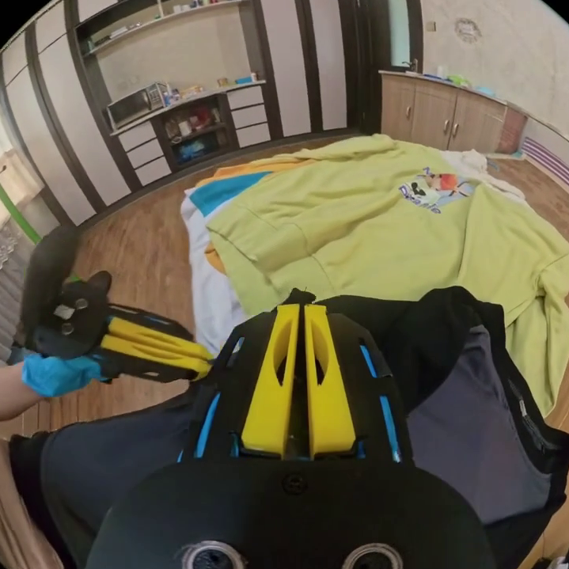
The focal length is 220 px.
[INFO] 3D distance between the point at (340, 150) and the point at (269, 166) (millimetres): 204
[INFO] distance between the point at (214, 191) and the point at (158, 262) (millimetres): 1235
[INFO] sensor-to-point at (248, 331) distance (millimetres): 95
